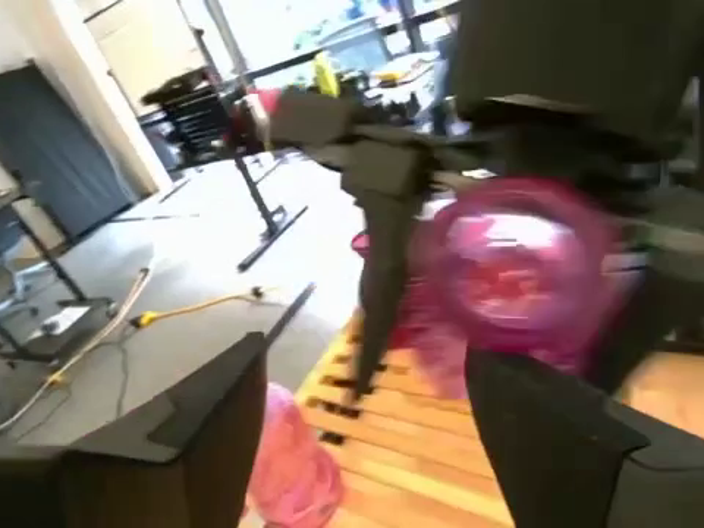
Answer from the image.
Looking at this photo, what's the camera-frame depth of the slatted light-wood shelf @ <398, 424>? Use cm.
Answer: 37.5
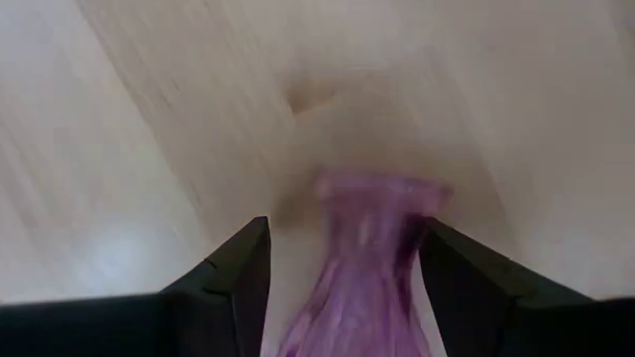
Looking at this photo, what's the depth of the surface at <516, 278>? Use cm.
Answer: 6.5
